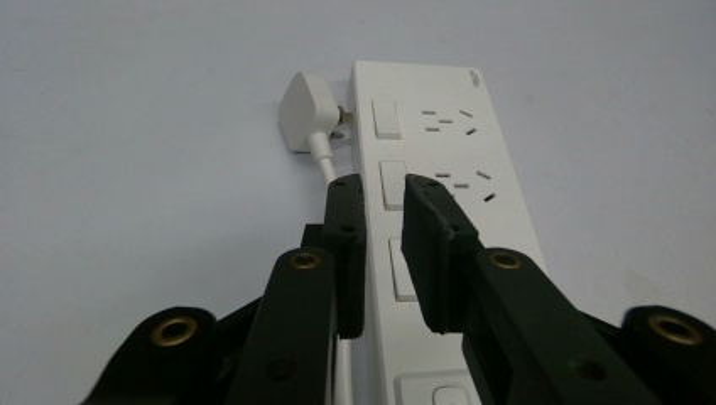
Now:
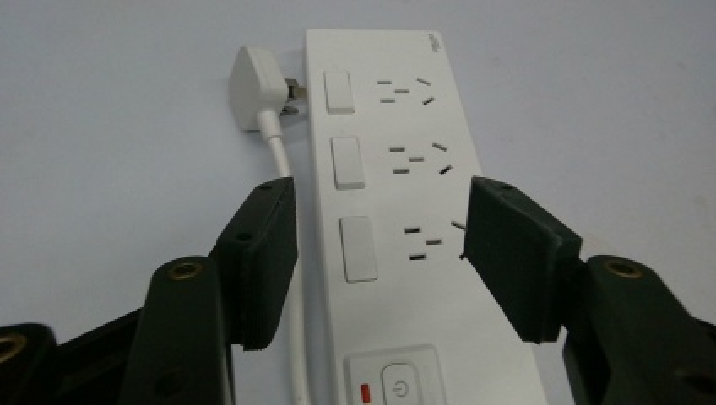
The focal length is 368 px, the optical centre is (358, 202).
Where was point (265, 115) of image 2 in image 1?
[317, 137]
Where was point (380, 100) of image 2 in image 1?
[425, 128]
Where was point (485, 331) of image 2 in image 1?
hidden
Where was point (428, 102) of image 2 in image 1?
[470, 132]
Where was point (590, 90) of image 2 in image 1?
[622, 130]
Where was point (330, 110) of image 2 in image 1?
[378, 135]
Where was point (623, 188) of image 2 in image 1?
[661, 225]
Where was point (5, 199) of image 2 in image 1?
[67, 204]
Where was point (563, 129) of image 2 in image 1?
[597, 165]
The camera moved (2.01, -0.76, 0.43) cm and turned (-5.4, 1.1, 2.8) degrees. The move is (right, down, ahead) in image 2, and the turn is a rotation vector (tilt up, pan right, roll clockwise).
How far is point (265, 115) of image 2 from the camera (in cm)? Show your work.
In image 1: (317, 137)
Lens distortion: small
Without the rotation = (317, 137) rotated by (5.4, -1.1, -2.8) degrees = (305, 103)
Shift in x = 305 - 265 = 40 px
Pixels from centre = 305 - 358 = -53 px
Depth = (focal length × move right - pixels from centre × move ahead) / shift = (368 × 2.01 - (-53) × 0.43) / 40 = (739.68 - (-22.79)) / 40 = 762.47 / 40 = 19.1 cm
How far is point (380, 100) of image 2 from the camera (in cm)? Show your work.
In image 1: (425, 128)
Lens distortion: small
Without the rotation = (425, 128) rotated by (5.4, -1.1, -2.8) degrees = (415, 88)
Shift in x = 415 - 380 = 35 px
Pixels from centre = 415 - 358 = 57 px
Depth = (focal length × move right - pixels from centre × move ahead) / shift = (368 × 2.01 - 57 × 0.43) / 35 = (739.68 - 24.51) / 35 = 715.17 / 35 = 20.4 cm
